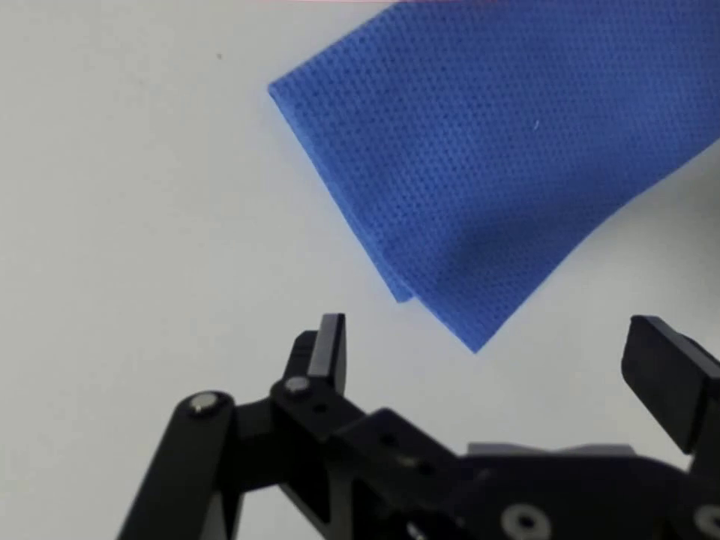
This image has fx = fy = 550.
**Question:** farther from camera: the blue cloth @ (509,127) or the spot at pixel (209,495)?
**Answer:** The blue cloth @ (509,127).

**Question:** Tell me the distance between the blue cloth @ (509,127) and the spot at pixel (82,188).
**Answer:** 165 mm.

**Question:** Give me the depth of the spot at pixel (463,508).
**Answer:** 77 mm.

